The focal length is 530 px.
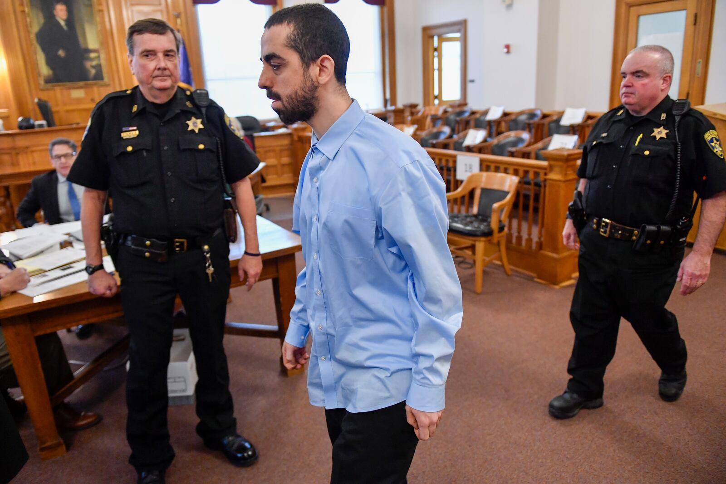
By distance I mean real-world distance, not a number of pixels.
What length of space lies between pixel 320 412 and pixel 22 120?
261 inches

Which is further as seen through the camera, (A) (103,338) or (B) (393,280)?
(A) (103,338)

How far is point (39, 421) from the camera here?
2195 mm

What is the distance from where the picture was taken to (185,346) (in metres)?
2.64

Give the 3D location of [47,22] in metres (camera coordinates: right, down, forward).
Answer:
(-4.92, -3.43, 8.27)

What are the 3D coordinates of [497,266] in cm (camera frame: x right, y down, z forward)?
(109, 20, 432)

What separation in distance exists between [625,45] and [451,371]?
23.2 feet

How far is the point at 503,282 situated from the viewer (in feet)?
13.0

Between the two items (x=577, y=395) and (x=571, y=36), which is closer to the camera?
(x=577, y=395)

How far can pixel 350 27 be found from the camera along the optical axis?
11195mm

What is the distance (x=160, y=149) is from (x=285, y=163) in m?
5.96

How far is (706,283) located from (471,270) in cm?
162

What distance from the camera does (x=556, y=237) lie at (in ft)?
12.2

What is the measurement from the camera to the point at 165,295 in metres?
1.88

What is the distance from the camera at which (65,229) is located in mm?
3043

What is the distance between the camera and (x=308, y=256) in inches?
45.7

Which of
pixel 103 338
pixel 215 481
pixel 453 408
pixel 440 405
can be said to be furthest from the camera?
pixel 103 338

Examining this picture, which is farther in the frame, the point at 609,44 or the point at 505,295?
the point at 609,44

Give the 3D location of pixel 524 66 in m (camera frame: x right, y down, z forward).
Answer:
(2.69, -2.91, 8.80)

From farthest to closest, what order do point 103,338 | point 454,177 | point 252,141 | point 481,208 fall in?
point 252,141, point 454,177, point 481,208, point 103,338

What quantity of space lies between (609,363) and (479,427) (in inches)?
27.5

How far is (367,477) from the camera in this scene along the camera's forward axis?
3.59 feet

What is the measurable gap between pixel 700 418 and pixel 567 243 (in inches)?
36.2
